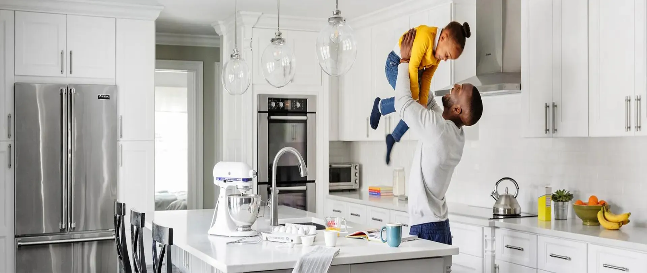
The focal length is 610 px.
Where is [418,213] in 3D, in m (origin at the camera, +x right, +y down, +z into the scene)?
(0.49, 0.39, 3.13)

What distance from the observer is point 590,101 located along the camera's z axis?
11.3 feet

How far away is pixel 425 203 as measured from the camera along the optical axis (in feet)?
10.2

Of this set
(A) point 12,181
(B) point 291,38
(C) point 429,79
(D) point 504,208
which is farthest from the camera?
(B) point 291,38

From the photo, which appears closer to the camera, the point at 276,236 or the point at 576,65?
the point at 276,236

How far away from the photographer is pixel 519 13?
4078 millimetres

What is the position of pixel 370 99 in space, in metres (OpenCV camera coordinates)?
(0.43, -0.33, 5.53)

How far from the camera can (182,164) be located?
22.3ft

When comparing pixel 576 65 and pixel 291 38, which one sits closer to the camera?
pixel 576 65

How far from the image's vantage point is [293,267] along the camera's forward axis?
2.38 metres

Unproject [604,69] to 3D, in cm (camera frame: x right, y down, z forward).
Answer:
(155, -37, 338)

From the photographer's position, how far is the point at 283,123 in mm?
5723

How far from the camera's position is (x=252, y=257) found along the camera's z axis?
243 centimetres

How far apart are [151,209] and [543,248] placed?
3246 mm

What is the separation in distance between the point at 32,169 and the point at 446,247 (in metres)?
3.51

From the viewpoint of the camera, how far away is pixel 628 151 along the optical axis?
3596mm

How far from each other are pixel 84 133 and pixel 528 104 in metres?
3.41

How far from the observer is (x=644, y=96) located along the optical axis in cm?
316

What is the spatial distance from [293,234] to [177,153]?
427cm

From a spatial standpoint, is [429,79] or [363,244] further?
[429,79]

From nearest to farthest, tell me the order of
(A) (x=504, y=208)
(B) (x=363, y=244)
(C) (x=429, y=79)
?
1. (B) (x=363, y=244)
2. (C) (x=429, y=79)
3. (A) (x=504, y=208)

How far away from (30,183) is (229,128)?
178 centimetres

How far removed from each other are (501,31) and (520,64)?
0.25 meters
